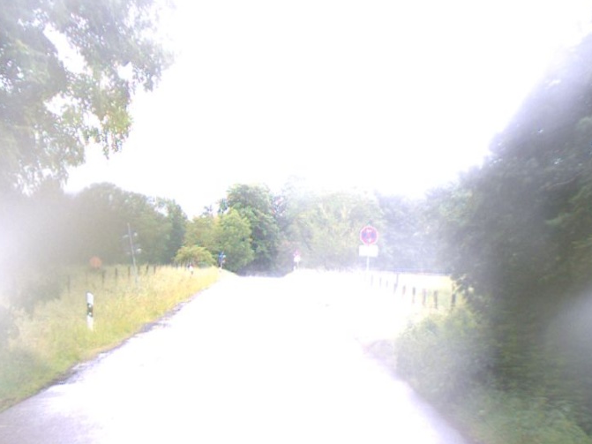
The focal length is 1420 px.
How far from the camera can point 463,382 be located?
15570 millimetres

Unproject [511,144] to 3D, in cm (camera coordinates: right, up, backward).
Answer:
(211, 72, -1399)

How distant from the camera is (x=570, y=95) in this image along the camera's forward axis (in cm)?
1516

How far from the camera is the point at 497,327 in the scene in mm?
16670

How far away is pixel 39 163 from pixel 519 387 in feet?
26.6

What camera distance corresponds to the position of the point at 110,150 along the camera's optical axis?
21.9 metres

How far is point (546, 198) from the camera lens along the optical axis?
48.5ft

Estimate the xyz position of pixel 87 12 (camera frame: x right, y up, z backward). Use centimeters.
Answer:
(-258, 246, -1769)

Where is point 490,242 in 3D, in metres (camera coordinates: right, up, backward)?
(1.91, -0.19, -13.97)

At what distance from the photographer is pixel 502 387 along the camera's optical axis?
609 inches

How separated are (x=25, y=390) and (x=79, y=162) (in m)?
4.74

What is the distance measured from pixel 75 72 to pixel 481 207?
6.70 metres

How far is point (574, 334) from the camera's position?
12.1 metres

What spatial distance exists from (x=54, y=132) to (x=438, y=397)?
6.75m

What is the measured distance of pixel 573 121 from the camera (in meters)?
13.3

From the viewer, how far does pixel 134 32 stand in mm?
18756
